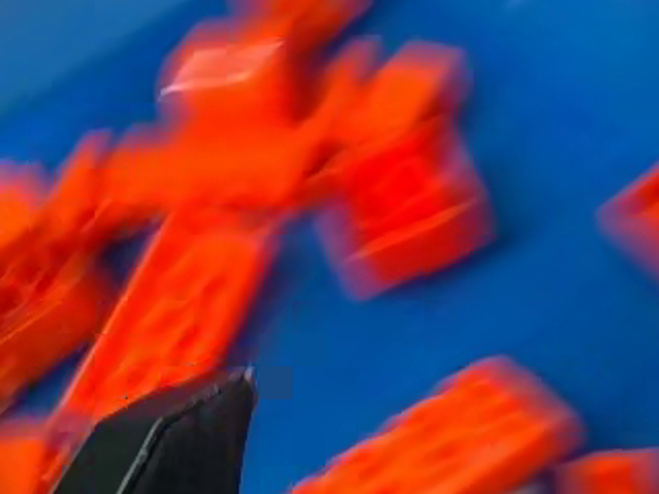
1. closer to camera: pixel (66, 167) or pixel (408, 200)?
Pixel (408, 200).
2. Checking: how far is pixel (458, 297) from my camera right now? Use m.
0.192 meters.
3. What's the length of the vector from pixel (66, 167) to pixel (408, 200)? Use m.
0.117 meters.
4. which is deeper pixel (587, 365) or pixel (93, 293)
Pixel (93, 293).
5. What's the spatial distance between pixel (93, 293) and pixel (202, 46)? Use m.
0.077 meters.
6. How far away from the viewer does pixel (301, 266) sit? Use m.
0.212 meters.
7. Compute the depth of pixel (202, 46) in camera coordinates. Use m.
0.244 meters.
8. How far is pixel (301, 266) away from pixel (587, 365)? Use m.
0.078 meters.
